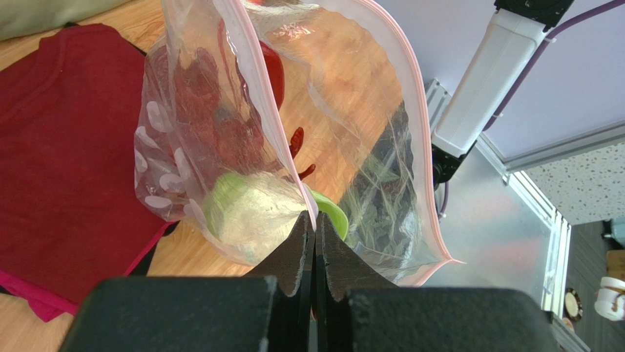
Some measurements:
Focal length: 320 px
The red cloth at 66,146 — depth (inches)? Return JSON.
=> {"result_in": 12.7}
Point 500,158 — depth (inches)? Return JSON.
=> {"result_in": 31.1}
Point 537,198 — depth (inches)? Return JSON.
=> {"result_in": 32.7}
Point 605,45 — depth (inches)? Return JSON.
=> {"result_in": 21.7}
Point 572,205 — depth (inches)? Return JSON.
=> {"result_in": 89.6}
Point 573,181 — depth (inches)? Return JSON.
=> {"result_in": 84.2}
